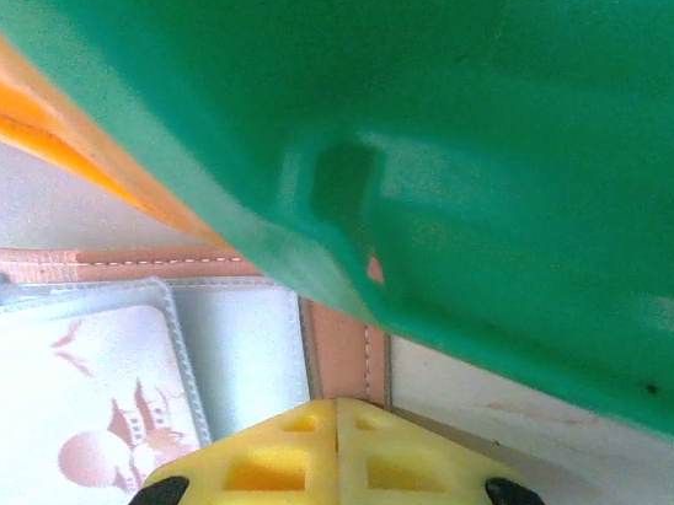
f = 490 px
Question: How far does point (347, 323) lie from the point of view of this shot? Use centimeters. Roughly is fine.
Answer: 9 cm

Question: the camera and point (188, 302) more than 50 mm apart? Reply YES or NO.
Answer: YES

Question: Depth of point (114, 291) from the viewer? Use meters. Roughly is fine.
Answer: 0.09 m

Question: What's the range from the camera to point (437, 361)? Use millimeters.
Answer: 83 mm

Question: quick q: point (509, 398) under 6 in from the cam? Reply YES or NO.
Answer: YES

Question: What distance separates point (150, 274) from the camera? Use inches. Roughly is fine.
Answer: 4 in

